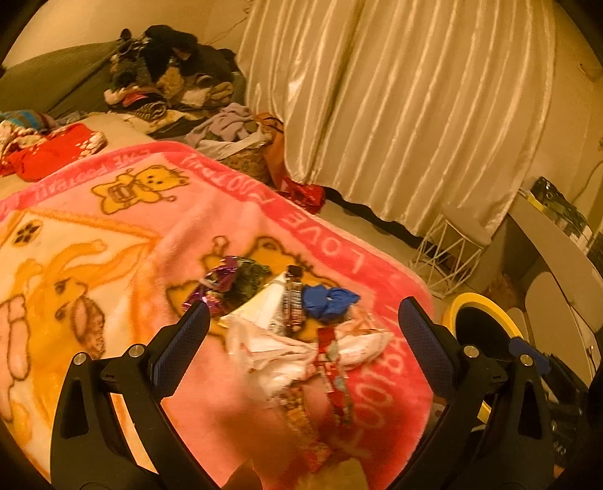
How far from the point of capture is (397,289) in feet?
1.15

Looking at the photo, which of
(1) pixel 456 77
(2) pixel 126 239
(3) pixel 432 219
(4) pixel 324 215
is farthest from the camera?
(4) pixel 324 215

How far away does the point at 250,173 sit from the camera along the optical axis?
4.519 feet

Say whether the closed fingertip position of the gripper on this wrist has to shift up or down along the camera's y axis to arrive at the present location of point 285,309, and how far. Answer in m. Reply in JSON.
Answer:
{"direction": "down", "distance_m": 0.038}

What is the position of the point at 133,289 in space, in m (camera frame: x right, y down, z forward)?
(-0.178, 0.053, 0.194)

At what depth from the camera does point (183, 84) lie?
1.13 meters

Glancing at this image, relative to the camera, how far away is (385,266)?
0.39 metres

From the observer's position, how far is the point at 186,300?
21.8 cm

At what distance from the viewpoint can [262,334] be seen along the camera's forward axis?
18.5cm

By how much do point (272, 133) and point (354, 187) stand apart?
635 millimetres

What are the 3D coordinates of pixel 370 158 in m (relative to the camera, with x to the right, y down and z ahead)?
(0.423, -0.501, 1.325)

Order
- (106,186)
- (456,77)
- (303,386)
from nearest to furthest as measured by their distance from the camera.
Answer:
(303,386) → (106,186) → (456,77)

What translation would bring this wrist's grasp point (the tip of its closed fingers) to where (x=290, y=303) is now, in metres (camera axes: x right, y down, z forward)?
(-0.011, 0.032, 0.109)

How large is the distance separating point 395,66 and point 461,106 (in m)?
0.44

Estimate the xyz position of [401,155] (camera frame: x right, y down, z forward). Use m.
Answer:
(0.587, -0.499, 1.214)

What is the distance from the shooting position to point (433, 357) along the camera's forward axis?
7.2cm

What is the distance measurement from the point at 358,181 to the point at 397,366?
1331 mm

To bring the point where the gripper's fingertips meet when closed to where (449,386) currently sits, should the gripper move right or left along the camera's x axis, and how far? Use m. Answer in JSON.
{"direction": "right", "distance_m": 0.051}

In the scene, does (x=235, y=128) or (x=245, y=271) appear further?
(x=235, y=128)

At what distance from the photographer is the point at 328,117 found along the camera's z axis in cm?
130.2

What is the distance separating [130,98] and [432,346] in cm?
172.1

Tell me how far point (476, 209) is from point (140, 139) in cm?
174.0

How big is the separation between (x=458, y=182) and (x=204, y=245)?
1.41 metres

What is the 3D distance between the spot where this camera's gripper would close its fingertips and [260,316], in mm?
109

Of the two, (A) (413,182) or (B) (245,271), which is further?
(A) (413,182)

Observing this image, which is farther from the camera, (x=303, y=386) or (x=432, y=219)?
(x=432, y=219)

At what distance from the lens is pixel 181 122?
126.5 cm
